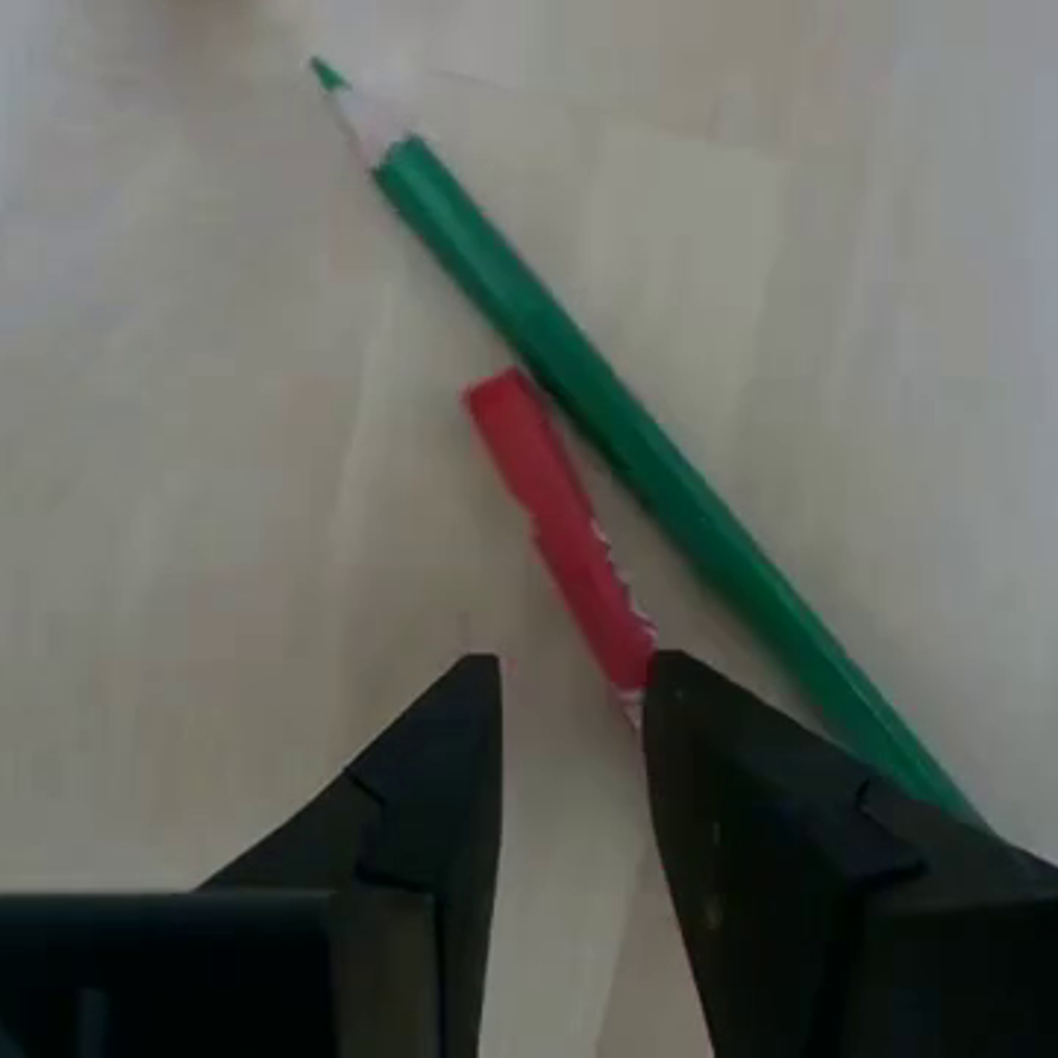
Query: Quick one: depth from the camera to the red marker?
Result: 11.7 centimetres.
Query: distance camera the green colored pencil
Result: 11.4 centimetres.
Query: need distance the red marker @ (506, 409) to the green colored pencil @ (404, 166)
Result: 3.2 centimetres.
